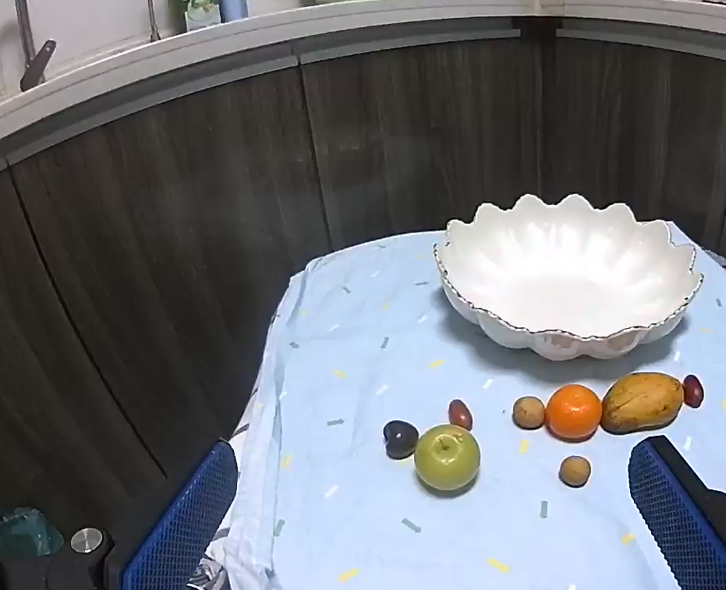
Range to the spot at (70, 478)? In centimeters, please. About 65.8 centimeters
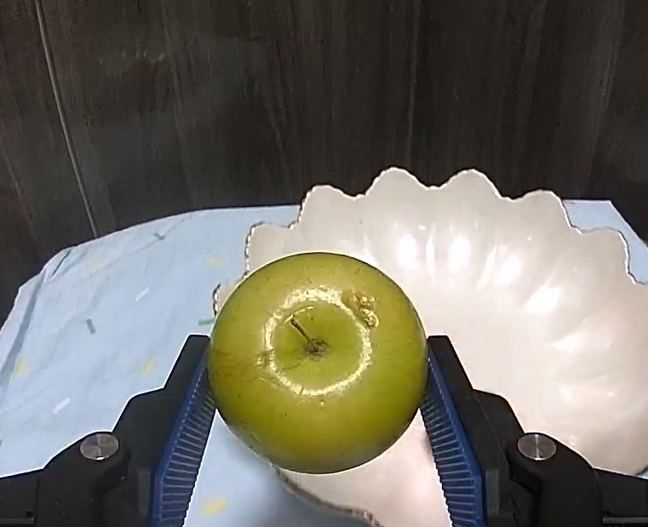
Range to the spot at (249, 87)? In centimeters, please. About 52.1 centimeters
